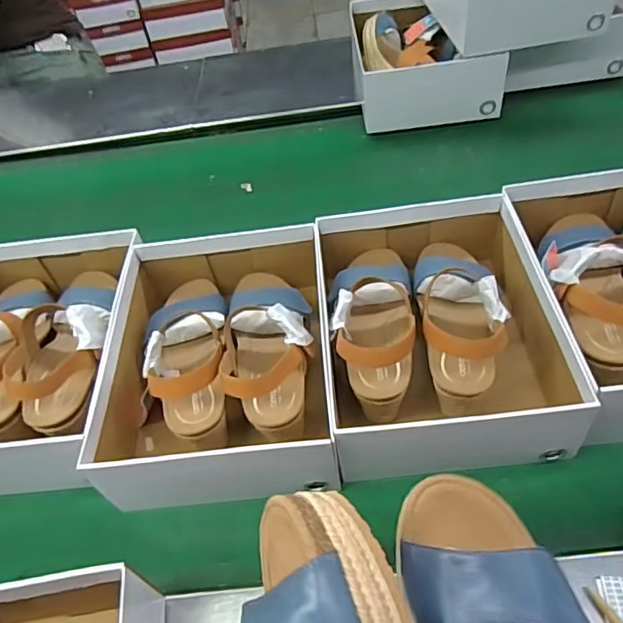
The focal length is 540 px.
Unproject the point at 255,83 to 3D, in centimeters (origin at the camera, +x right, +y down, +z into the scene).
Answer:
(-11.8, -48.5, 114.4)

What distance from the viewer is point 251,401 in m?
0.534

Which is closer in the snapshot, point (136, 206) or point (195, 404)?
point (195, 404)

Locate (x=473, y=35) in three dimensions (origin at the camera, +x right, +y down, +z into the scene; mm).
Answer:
(254, -433, 844)

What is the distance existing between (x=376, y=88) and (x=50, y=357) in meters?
0.672

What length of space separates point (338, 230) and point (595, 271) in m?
0.316

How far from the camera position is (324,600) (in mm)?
228

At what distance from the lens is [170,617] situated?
484 mm

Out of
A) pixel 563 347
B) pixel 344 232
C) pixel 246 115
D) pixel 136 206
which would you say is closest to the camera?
pixel 563 347

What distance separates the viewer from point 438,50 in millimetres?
950

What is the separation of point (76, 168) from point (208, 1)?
134.0 centimetres

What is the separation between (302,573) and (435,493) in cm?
11.9

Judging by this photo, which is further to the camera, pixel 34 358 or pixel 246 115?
pixel 246 115

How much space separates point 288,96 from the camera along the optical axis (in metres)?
1.104

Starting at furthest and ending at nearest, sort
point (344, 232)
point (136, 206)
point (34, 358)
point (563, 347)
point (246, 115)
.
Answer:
point (246, 115) > point (136, 206) > point (344, 232) > point (34, 358) > point (563, 347)

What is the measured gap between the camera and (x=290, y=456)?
20.96 inches

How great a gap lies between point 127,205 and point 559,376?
78.2 cm

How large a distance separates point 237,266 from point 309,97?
1.770ft

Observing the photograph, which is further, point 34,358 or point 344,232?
point 344,232

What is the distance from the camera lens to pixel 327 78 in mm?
1108

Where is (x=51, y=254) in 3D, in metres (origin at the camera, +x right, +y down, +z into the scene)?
(-0.343, -0.075, 0.710)

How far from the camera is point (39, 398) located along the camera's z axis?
570 mm

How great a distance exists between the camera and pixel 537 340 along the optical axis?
62.0cm
